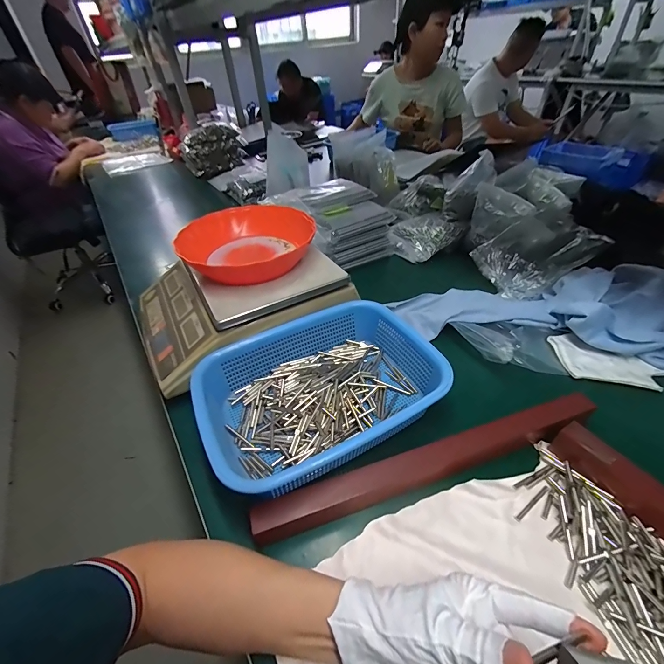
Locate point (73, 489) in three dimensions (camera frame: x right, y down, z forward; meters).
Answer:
(-1.223, 0.744, 1.511)

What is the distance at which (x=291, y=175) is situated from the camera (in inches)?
31.95

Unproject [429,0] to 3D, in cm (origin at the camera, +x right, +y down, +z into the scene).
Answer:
(32.5, -110.5, 106.4)

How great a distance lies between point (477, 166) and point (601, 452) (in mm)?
584

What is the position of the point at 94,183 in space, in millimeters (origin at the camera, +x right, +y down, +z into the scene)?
(-993, -624, 1338)

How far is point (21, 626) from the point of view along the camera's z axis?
0.609 ft

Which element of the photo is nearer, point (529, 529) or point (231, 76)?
point (529, 529)

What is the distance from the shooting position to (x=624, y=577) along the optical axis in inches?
10.74

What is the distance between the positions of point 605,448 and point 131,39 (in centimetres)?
181.2

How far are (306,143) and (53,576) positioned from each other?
1588mm

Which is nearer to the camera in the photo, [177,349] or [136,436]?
[177,349]

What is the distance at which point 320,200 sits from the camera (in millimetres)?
679

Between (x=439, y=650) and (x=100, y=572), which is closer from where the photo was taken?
(x=439, y=650)

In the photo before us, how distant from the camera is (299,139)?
1.470m

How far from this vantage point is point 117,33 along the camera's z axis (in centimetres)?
161.7

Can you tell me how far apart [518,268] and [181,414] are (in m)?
0.612

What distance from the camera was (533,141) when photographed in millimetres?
2226

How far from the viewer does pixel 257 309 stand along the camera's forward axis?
1.403ft

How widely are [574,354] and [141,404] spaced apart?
188.7cm

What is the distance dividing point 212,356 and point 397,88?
1.393 meters

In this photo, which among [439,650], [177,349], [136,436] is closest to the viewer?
[439,650]

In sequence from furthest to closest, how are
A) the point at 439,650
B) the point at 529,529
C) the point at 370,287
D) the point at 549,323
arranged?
the point at 370,287 > the point at 549,323 > the point at 529,529 > the point at 439,650

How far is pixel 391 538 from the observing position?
1.020ft
